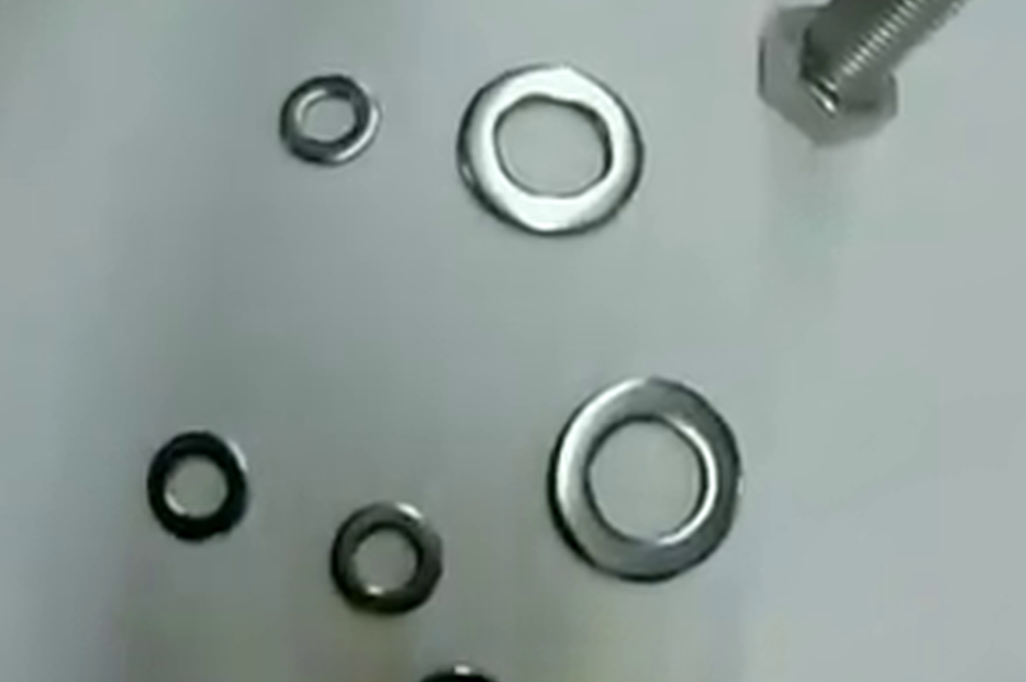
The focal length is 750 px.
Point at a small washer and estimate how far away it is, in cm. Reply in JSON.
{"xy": [372, 596], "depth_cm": 12.5}
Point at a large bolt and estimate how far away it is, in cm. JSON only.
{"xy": [831, 54], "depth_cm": 12.2}
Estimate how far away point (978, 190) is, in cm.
13.8
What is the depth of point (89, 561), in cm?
12.6
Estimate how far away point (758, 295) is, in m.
0.13
